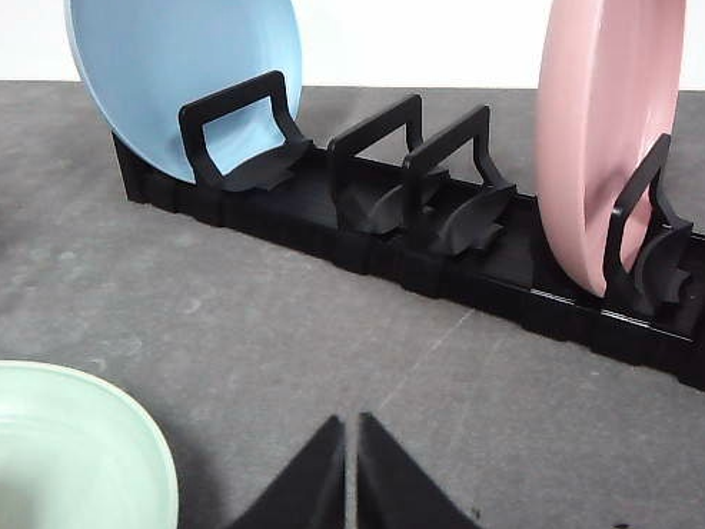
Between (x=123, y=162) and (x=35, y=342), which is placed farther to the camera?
(x=123, y=162)

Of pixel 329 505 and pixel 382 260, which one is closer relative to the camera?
pixel 329 505

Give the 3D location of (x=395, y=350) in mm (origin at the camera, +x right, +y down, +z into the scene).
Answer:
(22, 44, 330)

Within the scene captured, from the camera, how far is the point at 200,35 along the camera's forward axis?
0.482 meters

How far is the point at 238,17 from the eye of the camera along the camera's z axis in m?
0.503

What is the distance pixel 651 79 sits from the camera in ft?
1.281

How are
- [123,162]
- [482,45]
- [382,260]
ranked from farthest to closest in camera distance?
[482,45] > [123,162] > [382,260]

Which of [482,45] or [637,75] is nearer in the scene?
[637,75]

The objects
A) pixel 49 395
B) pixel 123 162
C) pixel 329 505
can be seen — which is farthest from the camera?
pixel 123 162

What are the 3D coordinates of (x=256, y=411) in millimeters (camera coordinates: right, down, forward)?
(-44, 67, 295)

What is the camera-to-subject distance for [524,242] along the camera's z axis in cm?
41.0

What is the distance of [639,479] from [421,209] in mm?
174

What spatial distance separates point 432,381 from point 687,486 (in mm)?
113

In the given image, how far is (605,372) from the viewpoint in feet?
1.024

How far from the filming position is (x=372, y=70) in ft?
2.324

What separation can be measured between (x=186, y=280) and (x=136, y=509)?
0.173m

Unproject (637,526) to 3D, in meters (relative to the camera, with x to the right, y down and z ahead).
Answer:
(0.105, 0.097, 0.239)

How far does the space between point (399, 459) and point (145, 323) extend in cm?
27.8

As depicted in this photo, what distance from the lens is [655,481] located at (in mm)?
257

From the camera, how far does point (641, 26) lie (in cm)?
36.4

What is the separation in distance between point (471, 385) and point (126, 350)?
0.578 feet

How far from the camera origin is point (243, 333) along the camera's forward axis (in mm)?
344

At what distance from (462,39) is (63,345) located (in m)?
0.511
